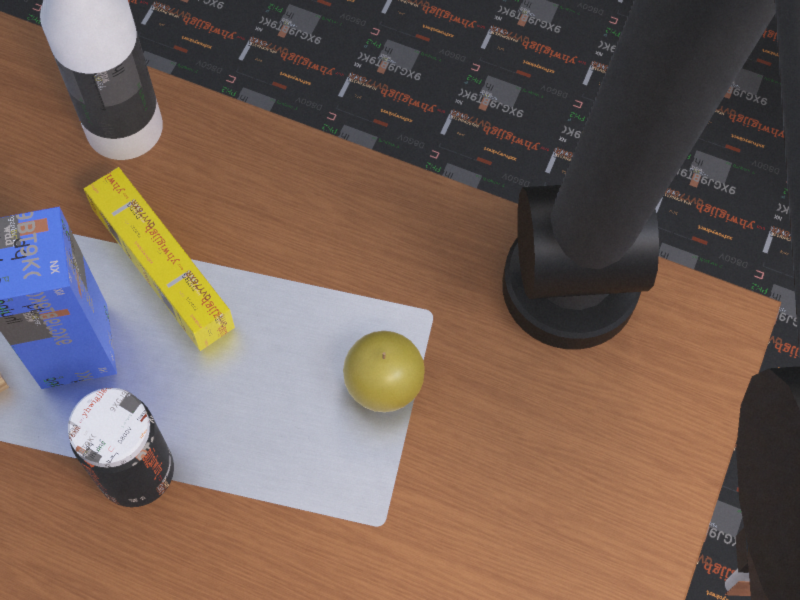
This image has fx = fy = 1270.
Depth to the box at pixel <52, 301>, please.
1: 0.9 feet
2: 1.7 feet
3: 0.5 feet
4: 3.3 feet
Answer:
4
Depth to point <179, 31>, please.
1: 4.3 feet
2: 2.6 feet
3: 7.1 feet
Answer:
3
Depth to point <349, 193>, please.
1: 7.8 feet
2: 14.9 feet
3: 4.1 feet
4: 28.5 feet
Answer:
3
